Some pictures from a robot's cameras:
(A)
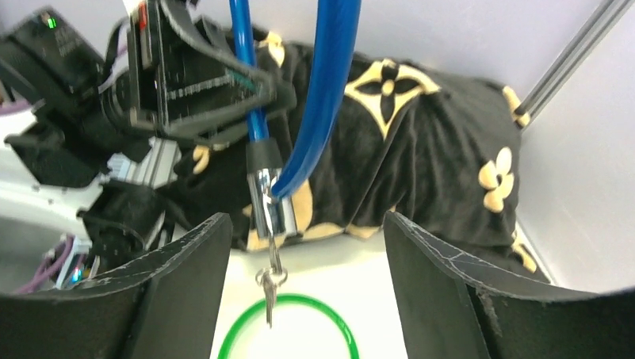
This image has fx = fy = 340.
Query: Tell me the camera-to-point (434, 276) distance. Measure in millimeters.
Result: 85 mm
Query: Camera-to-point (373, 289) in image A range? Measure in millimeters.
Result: 560 mm
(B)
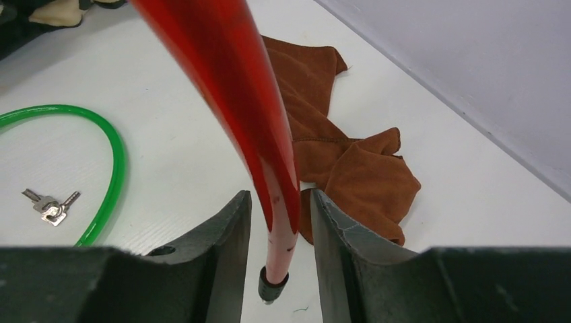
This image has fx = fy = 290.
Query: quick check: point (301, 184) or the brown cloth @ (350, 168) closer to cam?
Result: The brown cloth @ (350, 168)
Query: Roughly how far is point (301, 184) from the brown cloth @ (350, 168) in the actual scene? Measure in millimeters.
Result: 89 mm
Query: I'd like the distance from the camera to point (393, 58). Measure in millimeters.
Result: 534 mm
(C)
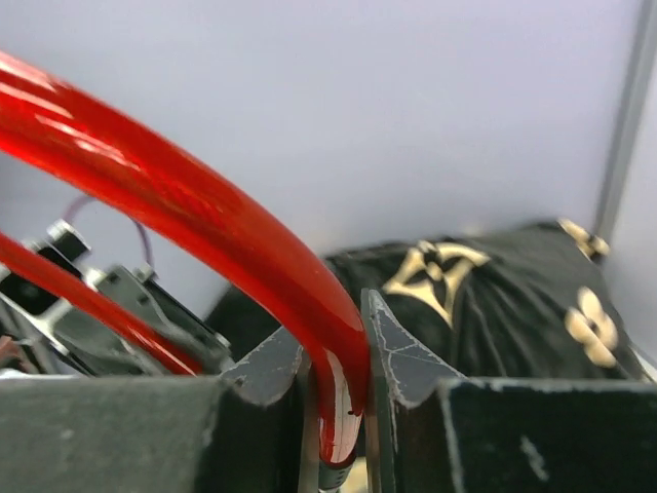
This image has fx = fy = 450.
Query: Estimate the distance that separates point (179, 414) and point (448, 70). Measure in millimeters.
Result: 718 mm
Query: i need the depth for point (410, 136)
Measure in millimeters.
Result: 700 mm
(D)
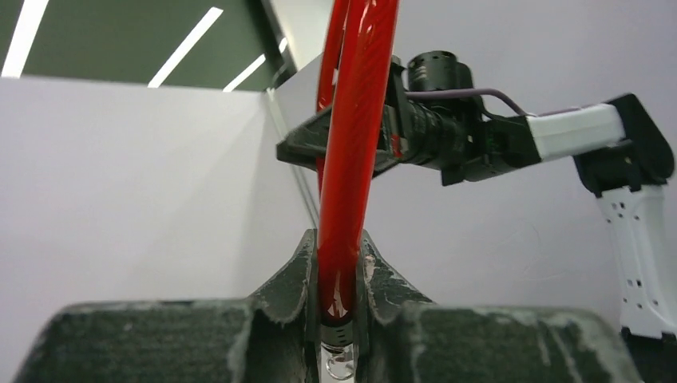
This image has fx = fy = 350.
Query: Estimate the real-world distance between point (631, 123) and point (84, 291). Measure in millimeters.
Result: 934 mm
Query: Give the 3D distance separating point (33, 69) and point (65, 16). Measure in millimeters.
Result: 231 mm
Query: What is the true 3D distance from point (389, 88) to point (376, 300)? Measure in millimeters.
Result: 250 mm
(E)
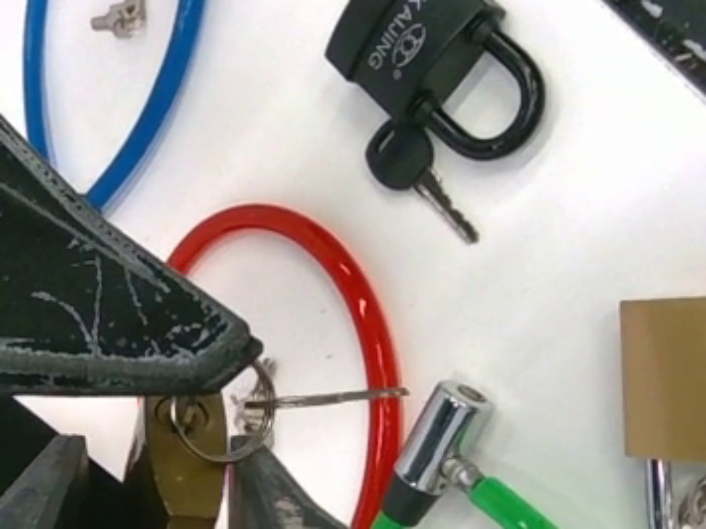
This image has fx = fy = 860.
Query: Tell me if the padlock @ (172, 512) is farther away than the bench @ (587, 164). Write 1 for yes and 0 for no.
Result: 0
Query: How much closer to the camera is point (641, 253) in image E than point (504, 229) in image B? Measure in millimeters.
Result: 83 mm
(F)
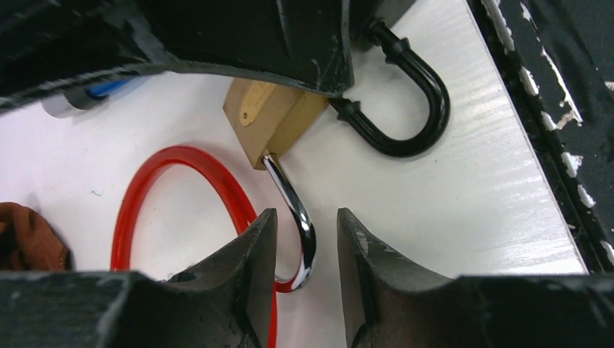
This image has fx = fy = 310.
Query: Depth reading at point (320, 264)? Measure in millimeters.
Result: 163 mm
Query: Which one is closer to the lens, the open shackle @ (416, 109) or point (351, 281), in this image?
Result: Point (351, 281)
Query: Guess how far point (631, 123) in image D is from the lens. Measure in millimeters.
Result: 445 mm
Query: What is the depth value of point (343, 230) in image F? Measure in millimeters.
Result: 120 mm
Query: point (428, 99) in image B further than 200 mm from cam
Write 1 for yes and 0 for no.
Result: 1
